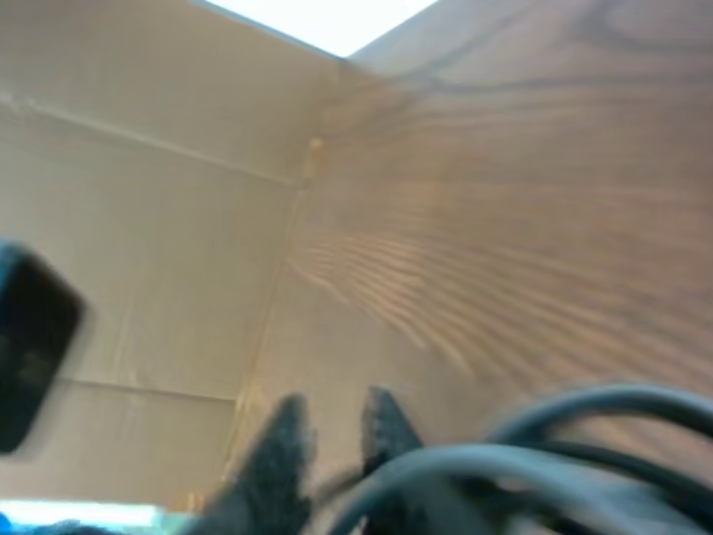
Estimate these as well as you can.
Is the camera more than 61 cm away from the point at (490, 141)?
no
At what distance from the camera does the point at (334, 293) appear (centimeters)? Use a full sentence.
The point at (334, 293) has a depth from the camera of 59.8 cm.
checking depth order, the point at (170, 467) or the point at (608, 436) nearer the camera? Use a full sentence.
Between the point at (170, 467) and the point at (608, 436), the one closer to the camera is the point at (608, 436).
